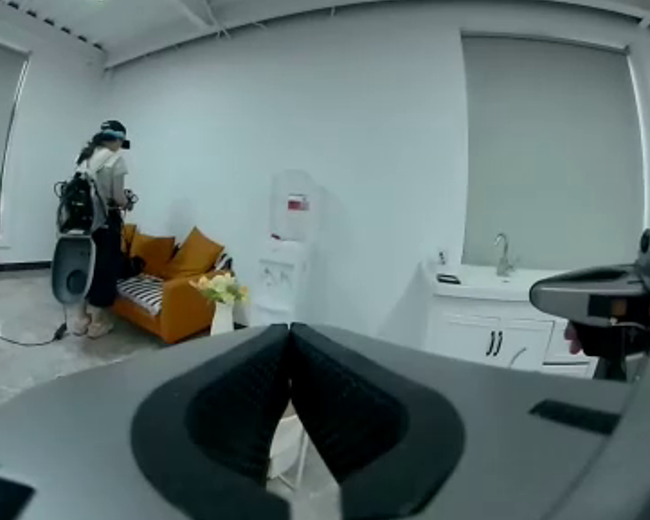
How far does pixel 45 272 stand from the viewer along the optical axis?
2.252 metres

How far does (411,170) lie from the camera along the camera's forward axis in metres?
1.689

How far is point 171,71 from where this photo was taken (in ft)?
6.780

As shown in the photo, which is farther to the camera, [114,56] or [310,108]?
[114,56]

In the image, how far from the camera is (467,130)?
5.103 feet

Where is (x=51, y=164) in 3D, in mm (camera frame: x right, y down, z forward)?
(-3203, -930, 2120)

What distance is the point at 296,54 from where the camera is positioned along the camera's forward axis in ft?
5.702

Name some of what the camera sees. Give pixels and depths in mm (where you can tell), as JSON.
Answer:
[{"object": "orange sofa", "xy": [166, 263], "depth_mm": 2081}, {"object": "white water dispenser", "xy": [292, 229]}]

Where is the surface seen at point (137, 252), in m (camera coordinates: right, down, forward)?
(-1.666, 0.008, 2.135)

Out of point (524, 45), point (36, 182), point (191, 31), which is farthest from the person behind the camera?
point (36, 182)

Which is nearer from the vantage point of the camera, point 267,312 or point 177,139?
point 267,312

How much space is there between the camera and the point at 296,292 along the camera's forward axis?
172.1 centimetres

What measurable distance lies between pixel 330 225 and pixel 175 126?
1.790 meters

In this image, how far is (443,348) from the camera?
1.346 m

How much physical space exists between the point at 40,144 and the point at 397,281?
392.8 cm

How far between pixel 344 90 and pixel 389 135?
0.478m

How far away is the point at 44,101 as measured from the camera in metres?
1.764

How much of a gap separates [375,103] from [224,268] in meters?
1.695
